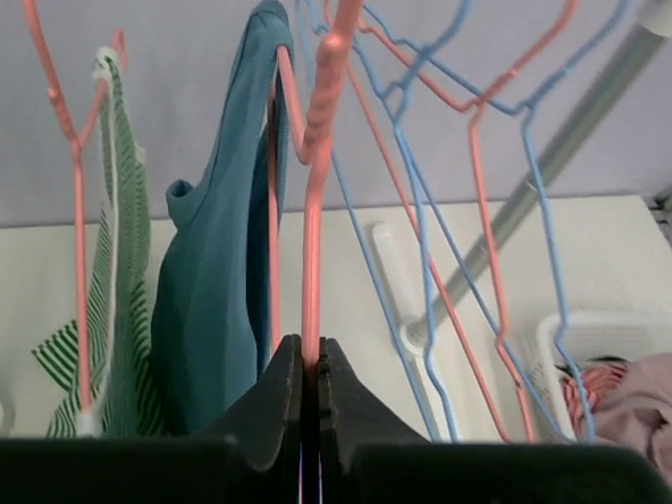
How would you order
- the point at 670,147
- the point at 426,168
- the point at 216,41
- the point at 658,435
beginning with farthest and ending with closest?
the point at 670,147 → the point at 426,168 → the point at 658,435 → the point at 216,41

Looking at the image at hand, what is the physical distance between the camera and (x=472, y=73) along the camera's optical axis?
0.619m

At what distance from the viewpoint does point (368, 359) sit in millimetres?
679

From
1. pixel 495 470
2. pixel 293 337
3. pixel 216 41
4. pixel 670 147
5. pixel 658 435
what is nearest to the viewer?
pixel 495 470

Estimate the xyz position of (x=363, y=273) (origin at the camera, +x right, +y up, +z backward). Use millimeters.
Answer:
(39, -31, -749)

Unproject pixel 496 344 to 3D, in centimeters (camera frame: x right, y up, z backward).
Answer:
(22.2, -12.8, -71.2)

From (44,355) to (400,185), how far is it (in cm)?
51.9

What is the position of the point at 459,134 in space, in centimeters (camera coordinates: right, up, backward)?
(16.6, 15.8, -70.8)

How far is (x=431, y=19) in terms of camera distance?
53.8 centimetres

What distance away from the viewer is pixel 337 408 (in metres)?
0.089

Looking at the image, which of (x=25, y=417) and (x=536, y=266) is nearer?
(x=25, y=417)

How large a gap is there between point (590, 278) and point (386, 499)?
35.07 inches

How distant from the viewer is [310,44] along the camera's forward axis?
0.521m

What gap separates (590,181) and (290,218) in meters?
0.517

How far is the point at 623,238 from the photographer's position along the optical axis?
88.6cm

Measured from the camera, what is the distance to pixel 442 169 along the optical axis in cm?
77.3

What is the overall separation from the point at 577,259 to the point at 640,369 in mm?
274

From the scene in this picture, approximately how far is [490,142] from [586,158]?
0.639 feet

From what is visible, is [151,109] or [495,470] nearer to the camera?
[495,470]

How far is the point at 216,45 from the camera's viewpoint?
1.687 ft

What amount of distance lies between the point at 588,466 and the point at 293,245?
2.372 ft

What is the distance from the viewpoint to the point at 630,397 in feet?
1.907
